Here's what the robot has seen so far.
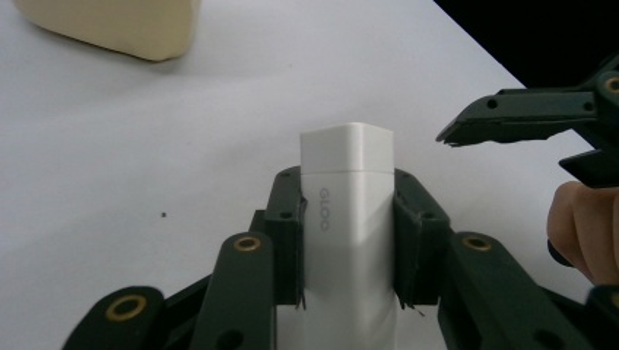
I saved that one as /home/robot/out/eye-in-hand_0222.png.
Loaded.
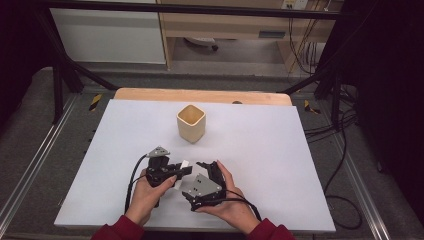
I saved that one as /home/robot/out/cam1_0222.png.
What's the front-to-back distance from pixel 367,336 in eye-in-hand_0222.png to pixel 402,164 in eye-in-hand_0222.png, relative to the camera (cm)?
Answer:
The difference in camera distance, pixel 402,164 in eye-in-hand_0222.png minus pixel 367,336 in eye-in-hand_0222.png, is 15.0 cm.
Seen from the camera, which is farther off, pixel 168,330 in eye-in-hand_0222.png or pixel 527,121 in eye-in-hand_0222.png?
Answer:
Between pixel 527,121 in eye-in-hand_0222.png and pixel 168,330 in eye-in-hand_0222.png, the one that lies farther from the camera is pixel 527,121 in eye-in-hand_0222.png.
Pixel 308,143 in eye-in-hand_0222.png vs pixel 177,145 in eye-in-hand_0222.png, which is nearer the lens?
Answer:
Of pixel 177,145 in eye-in-hand_0222.png and pixel 308,143 in eye-in-hand_0222.png, the one nearer the lens is pixel 308,143 in eye-in-hand_0222.png.
